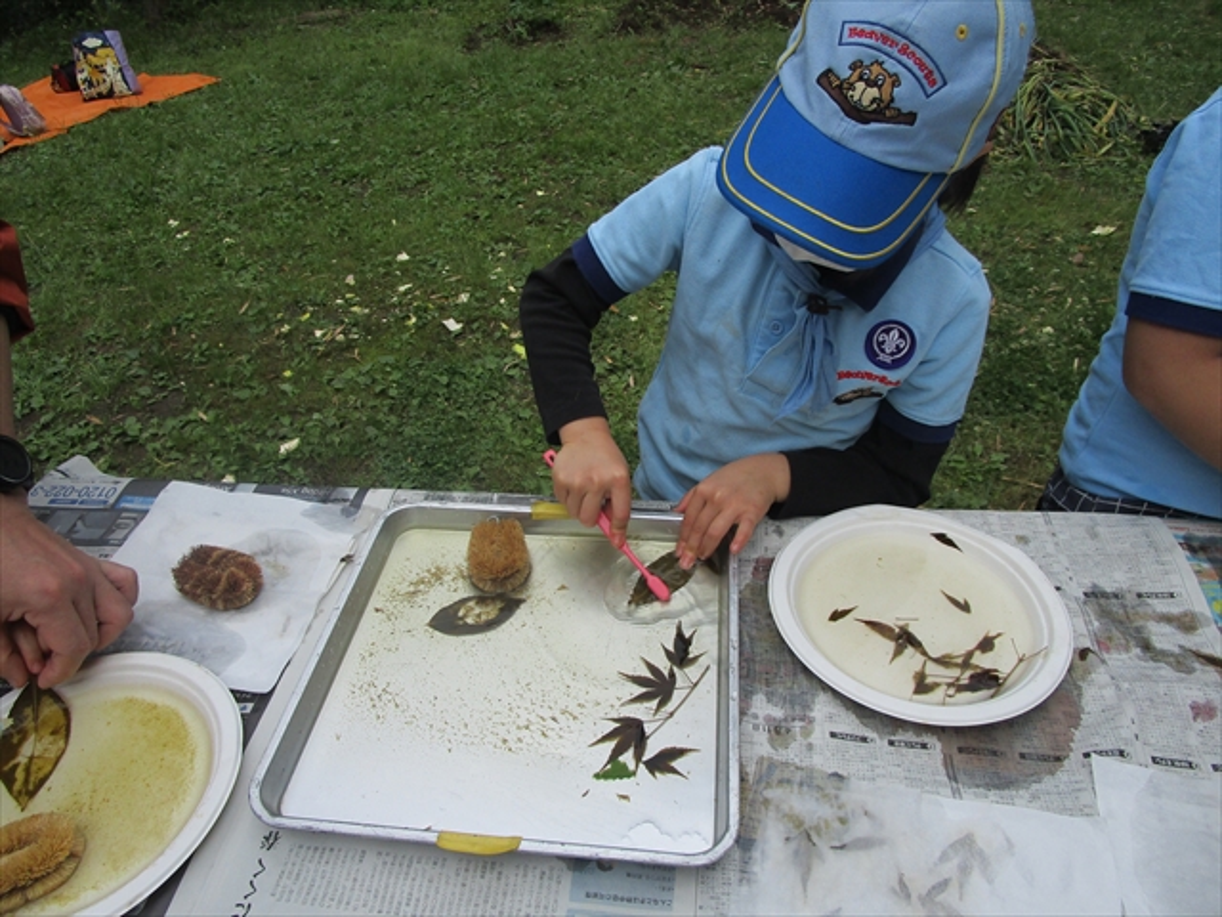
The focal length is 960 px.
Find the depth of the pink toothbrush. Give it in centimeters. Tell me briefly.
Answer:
Somewhere near 81.4 cm.
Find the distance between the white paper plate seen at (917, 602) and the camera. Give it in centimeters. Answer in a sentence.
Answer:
The camera is 78.6 cm from the white paper plate seen at (917, 602).
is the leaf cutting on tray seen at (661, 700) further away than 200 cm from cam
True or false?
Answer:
false
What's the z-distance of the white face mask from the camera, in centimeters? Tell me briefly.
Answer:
About 72.3 cm from the camera.
